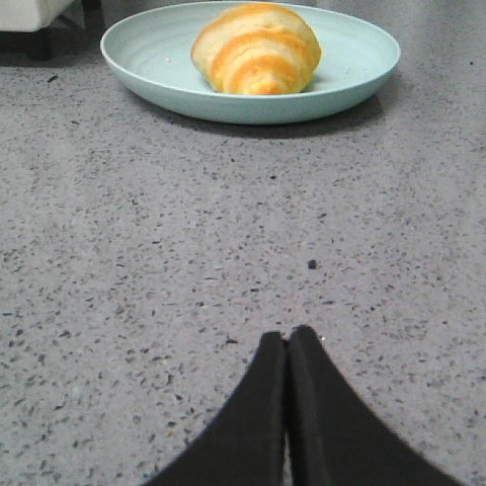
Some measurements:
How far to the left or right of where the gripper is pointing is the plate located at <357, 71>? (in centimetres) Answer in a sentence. The off-center distance of the plate located at <357, 71> from the gripper centerline is 5.4 centimetres to the right.
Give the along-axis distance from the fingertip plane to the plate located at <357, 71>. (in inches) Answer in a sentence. The approach-axis offset between the TCP and the plate located at <357, 71> is 11.5 inches.
